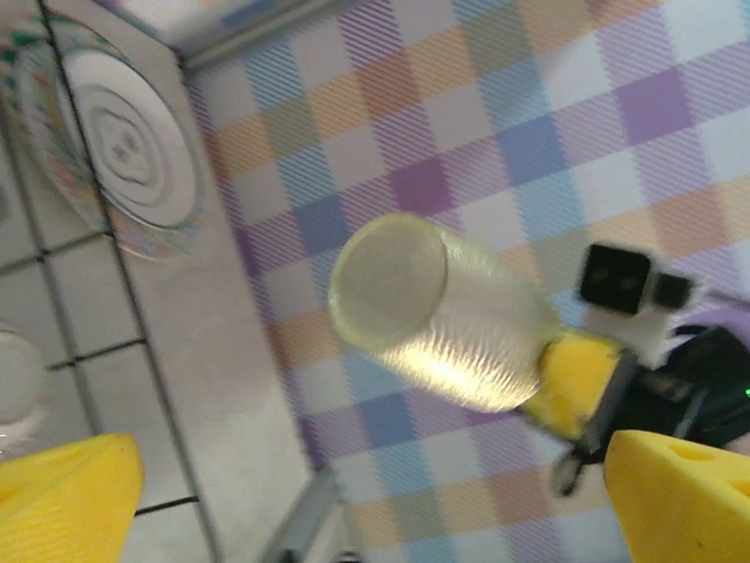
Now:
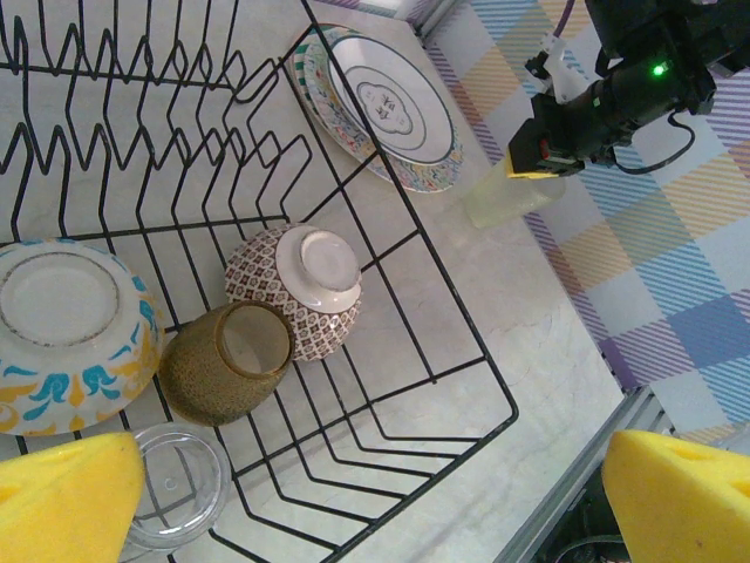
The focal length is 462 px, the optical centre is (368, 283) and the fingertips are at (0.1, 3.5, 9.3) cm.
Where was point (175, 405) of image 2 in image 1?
out of view
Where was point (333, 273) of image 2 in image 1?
[5, 399]
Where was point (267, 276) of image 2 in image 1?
out of view
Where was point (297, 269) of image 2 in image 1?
out of view
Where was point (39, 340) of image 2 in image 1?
out of view
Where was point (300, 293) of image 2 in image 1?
out of view
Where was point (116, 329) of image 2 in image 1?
out of view
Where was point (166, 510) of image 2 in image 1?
out of view
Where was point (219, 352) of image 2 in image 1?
out of view
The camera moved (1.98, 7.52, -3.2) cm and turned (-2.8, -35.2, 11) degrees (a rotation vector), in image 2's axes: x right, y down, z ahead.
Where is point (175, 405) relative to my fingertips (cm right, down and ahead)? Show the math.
Match in image 1: out of view, so can't triangulate
Depth by eye ≈ 29.2 cm
Right of the camera = (x - centre x) * depth / focal length = (175 - 368) * 29.2 / 462 = -12.2 cm
Down from the camera = (y - centre y) * depth / focal length = (405 - 283) * 29.2 / 462 = 7.7 cm
From the fingertips = (right, down, depth) - fingertips = (-12.2, 7.7, 29.2) - (0.1, 3.5, 9.3) = (-12.3, 4.2, 19.9) cm
Between the fingers? no
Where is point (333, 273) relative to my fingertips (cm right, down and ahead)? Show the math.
Match in image 1: (5, 399)
Lens distortion: small
Corrected for the turn = (5, 399) rotated by (2.8, 35.2, -11) degrees = (364, 383)
Shift in y = 383 - 273 = 110 px
Pixels from centre = 383 - 283 = 100 px
Depth = (focal length * move down - pixels from centre * move ahead) / shift = (462 * 7.52 - 100 * (-3.2)) / 110 = (3474.24 - (-320)) / 110 = 3794.24 / 110 = 34.5 cm
Right of the camera = (x - centre x) * depth / focal length = (333 - 368) * 34.5 / 462 = -2.6 cm
Down from the camera = (y - centre y) * depth / focal length = (273 - 283) * 34.5 / 462 = -0.7 cm
From the fingertips = (right, down, depth) - fingertips = (-2.6, -0.7, 34.5) - (0.1, 3.5, 9.3) = (-2.7, -4.2, 25.2) cm
Between the fingers? no
